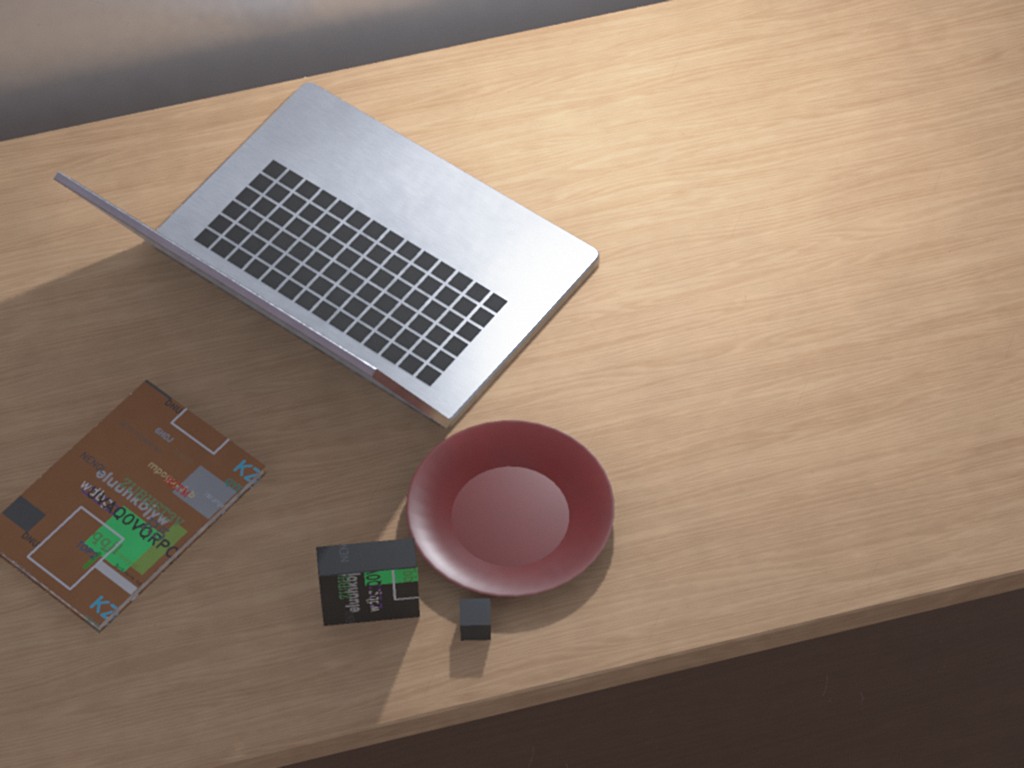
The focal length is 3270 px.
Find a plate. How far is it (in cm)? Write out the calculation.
Position in the image: (510, 508)
Edges: (406, 508), (614, 508)
Span in the image = 614 - 406 = 208 px
Real span ≈ 17.3 cm
Distance = focal length · real span / span in the image = 3270 · 17.3 / 208 = 272.0 cm
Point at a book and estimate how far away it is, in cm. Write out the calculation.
Position in the image: (124, 504)
Edges: (37, 585), (206, 423)
Span in the image = √((206 - 37)² + (585 - 423)²) = 234 px
Real span ≈ 20.4 cm
Distance = focal length · real span / span in the image = 3270 · 20.4 / 234 = 285.1 cm
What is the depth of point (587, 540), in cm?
270.8
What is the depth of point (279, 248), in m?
2.882
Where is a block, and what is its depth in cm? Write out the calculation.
Position in the image: (475, 619)
Edges: (475, 599), (475, 639)
Span in the image = 639 - 599 = 40 px
Real span ≈ 3.3 cm
Distance = focal length · real span / span in the image = 3270 · 3.3 / 40 = 269.8 cm
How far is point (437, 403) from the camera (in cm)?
278.8
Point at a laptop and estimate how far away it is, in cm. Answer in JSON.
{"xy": [372, 252], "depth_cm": 287.7}
